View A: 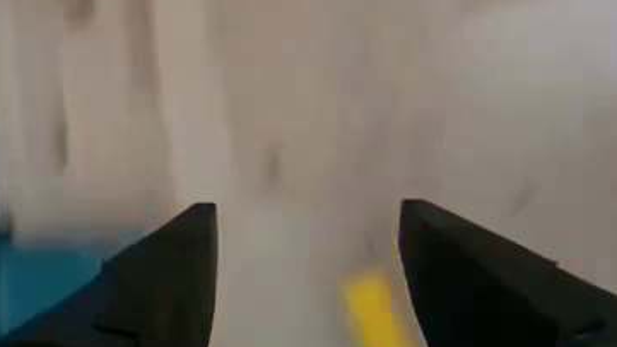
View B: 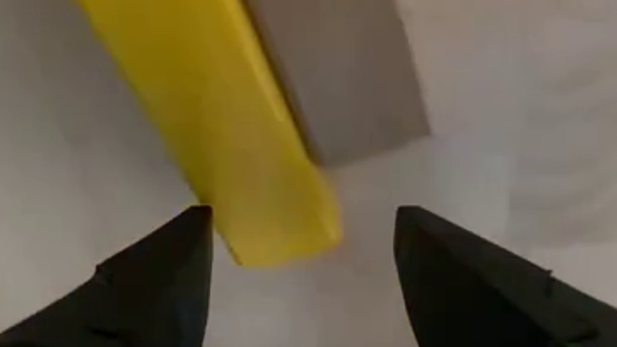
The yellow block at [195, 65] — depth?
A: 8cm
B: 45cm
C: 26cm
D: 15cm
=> A
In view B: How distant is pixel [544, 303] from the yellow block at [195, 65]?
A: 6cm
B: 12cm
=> A
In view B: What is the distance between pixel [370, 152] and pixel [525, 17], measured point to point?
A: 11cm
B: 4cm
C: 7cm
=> B
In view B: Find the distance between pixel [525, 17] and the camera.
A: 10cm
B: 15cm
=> A
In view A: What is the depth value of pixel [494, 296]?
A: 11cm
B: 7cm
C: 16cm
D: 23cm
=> B
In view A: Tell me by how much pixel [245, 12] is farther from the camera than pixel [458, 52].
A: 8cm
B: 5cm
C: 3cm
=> B
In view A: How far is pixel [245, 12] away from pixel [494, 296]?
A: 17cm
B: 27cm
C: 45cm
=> B
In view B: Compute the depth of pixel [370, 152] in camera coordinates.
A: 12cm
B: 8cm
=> A
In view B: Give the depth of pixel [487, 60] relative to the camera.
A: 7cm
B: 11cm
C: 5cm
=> B
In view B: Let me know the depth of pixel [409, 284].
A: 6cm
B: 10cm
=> B
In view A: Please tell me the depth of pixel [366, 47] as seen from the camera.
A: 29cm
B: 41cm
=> A
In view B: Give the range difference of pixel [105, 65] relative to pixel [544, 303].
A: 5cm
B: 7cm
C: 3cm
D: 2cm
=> C
